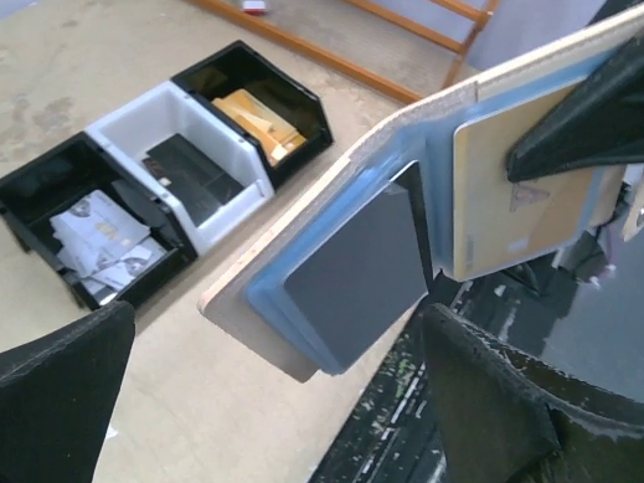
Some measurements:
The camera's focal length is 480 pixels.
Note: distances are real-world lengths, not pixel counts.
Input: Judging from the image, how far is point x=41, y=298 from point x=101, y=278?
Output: About 6.5 centimeters
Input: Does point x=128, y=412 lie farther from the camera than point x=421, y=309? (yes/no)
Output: No
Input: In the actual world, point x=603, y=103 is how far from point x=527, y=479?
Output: About 10.8 centimeters
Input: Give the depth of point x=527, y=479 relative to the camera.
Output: About 8.3 centimeters
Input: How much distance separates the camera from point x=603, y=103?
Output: About 13.9 centimeters
